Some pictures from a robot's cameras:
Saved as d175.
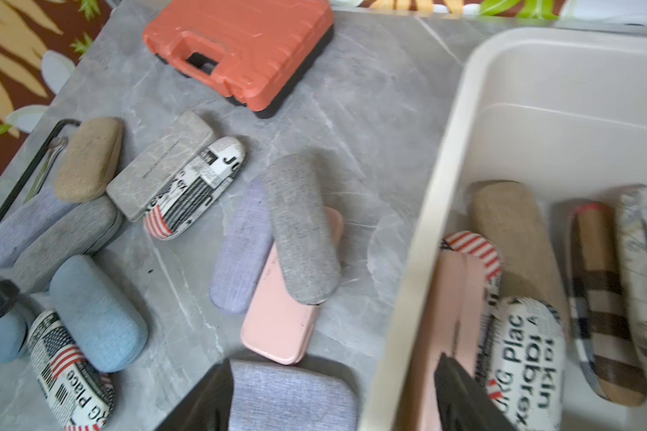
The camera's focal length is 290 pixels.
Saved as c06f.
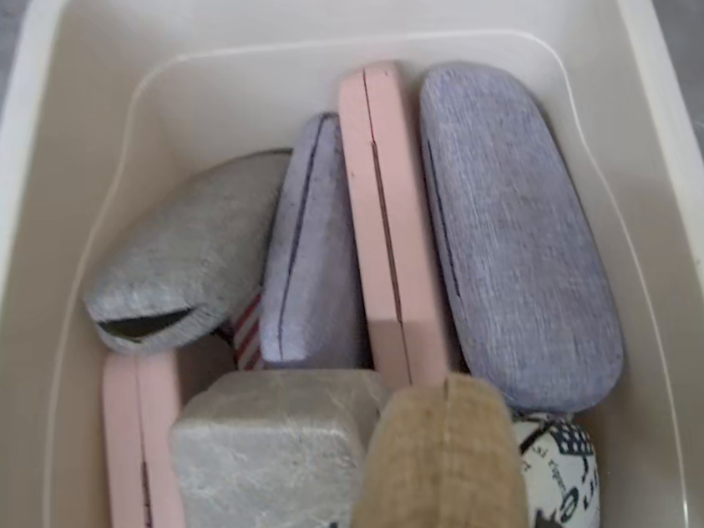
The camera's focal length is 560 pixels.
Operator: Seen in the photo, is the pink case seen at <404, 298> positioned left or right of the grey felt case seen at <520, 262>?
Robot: left
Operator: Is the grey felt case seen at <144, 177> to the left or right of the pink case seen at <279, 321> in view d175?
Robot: left
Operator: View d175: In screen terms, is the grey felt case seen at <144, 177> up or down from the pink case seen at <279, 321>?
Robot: up
